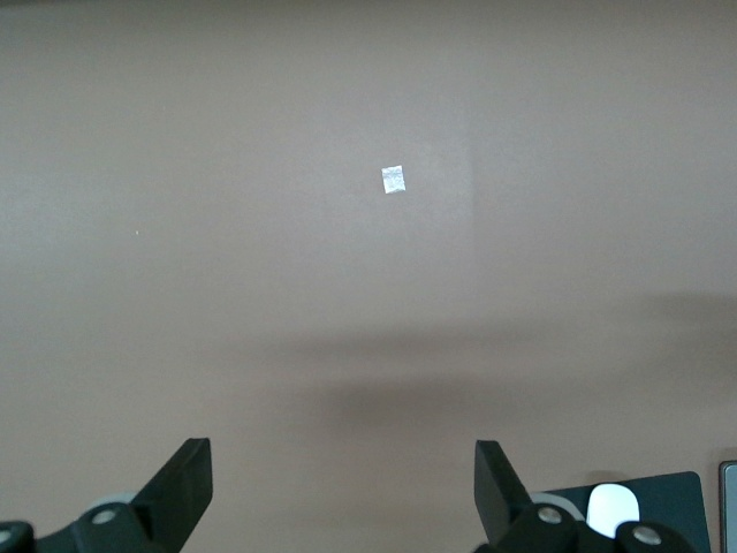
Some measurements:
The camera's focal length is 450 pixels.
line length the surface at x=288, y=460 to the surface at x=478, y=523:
253 mm
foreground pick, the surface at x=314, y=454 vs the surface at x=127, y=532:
the surface at x=127, y=532
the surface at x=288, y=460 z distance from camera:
569 mm
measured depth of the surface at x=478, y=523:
558 mm
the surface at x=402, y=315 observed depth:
539 mm
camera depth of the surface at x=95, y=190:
549 mm
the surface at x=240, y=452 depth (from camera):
573 mm
